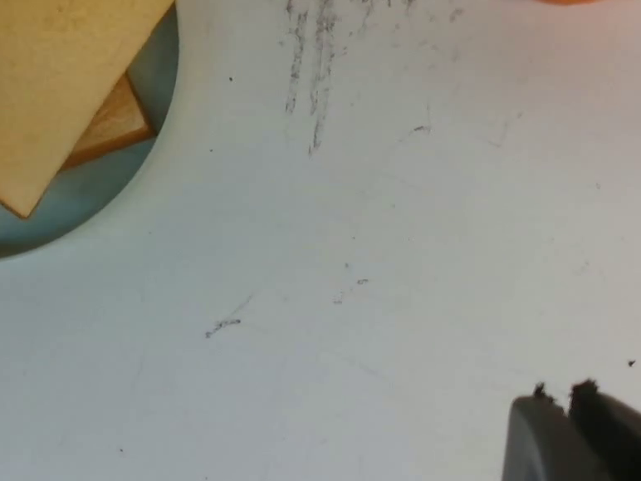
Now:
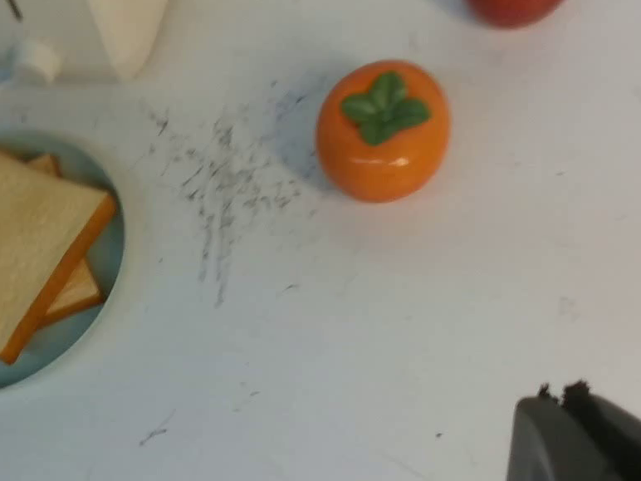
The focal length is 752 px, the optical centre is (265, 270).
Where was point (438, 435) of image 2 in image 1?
[620, 358]
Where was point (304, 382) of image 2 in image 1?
[430, 269]
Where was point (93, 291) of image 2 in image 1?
[139, 122]
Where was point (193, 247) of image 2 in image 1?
[278, 60]
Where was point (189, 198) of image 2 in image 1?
out of view
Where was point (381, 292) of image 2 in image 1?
[553, 144]
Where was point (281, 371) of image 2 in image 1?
[398, 252]
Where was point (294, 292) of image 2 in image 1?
[422, 137]
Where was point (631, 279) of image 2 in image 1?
out of view
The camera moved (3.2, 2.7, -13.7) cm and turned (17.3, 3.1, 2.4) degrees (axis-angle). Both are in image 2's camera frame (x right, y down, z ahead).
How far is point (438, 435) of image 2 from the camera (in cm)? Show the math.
Match in image 1: (620, 358)
Lens distortion: small
With the camera's turn undone = (620, 358) rotated by (-17.3, -3.1, -2.4) degrees = (606, 583)
Disparity in x = 606 - 438 = 168 px
Pixels from centre = 606 - 265 = 341 px
Depth = (focal length * move right - pixels from centre * move ahead) / disparity = (752 * 3.2 - 341 * (-13.7)) / 168 = (2406.4 - (-4671.7)) / 168 = 7078.1 / 168 = 42.1 cm
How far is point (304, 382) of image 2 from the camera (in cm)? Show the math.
Match in image 1: (430, 269)
Lens distortion: small
With the camera's turn undone = (430, 269) rotated by (-17.3, -3.1, -2.4) degrees = (399, 495)
Disparity in y = 495 - 382 = 113 px
Pixels from centre = 495 - 270 = 225 px
Depth = (focal length * move down - pixels from centre * move ahead) / disparity = (752 * 2.7 - 225 * (-13.7)) / 113 = (2030.4 - (-3082.5)) / 113 = 5112.9 / 113 = 45.2 cm
